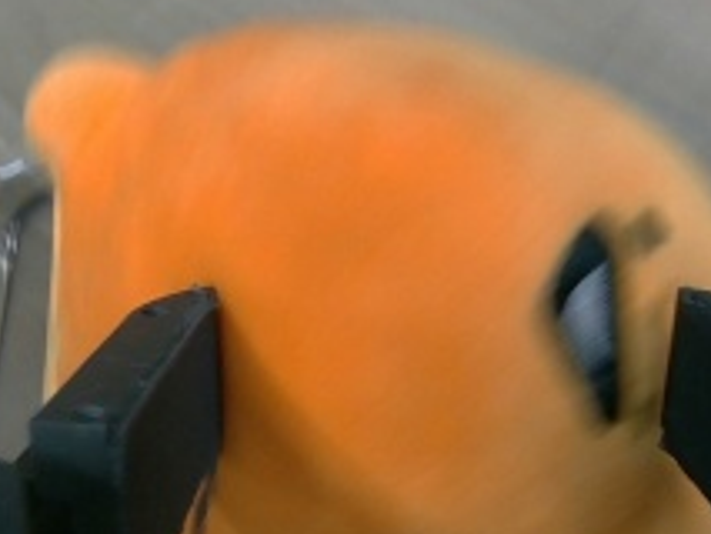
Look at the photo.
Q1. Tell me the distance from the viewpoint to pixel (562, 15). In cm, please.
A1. 23.7

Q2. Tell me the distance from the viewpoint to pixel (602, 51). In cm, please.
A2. 23.3

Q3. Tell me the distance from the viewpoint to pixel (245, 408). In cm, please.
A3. 11.3

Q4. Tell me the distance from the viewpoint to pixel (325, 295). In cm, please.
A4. 11.6

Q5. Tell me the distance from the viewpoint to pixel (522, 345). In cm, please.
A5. 11.0

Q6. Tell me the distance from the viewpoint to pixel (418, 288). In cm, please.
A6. 11.4

